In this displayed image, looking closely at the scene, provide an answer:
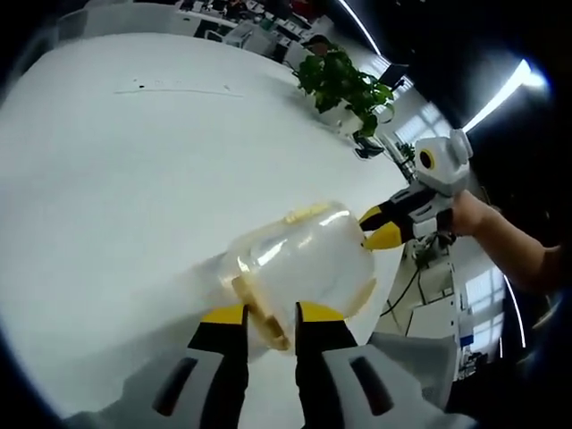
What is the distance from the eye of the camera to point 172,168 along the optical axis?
0.19 m

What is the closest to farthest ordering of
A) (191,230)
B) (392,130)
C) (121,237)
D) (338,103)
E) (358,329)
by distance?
1. (121,237)
2. (191,230)
3. (358,329)
4. (338,103)
5. (392,130)

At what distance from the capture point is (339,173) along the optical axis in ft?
1.48

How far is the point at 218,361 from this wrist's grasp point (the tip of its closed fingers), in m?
0.08

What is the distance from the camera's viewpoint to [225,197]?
22.3 centimetres

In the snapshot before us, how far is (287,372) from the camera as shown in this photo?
0.504 ft

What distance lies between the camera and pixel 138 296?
0.383ft

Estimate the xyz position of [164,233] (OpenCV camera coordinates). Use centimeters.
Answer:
(-11.4, 1.8, 15.9)

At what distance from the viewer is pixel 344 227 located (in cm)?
21.1

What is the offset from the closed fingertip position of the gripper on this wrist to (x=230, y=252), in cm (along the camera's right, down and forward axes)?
(-5.2, -1.2, 6.8)

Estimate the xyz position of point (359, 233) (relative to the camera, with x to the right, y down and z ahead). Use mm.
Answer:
(100, 23, 227)

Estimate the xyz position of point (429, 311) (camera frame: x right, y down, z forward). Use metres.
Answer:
(2.147, 1.391, 1.844)

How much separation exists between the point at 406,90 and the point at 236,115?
5821 mm

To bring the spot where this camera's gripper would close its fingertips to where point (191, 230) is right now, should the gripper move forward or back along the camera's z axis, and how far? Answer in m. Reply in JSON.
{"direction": "forward", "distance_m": 0.054}

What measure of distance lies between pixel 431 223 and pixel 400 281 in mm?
2612

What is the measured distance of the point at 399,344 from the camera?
224 millimetres

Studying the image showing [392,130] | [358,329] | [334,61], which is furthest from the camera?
[392,130]

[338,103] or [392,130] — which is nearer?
[338,103]

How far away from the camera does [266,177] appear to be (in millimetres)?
285

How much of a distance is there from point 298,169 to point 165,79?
34.5cm

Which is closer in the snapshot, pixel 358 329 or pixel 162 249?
pixel 162 249

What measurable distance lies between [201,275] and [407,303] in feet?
9.38

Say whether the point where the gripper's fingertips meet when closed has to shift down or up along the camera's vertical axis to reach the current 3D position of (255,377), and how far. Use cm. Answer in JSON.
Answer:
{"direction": "down", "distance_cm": 11.0}

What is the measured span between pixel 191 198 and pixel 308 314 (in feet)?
0.56

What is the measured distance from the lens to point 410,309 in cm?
201.9

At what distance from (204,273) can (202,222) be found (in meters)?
0.06

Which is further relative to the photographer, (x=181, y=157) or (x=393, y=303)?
(x=393, y=303)
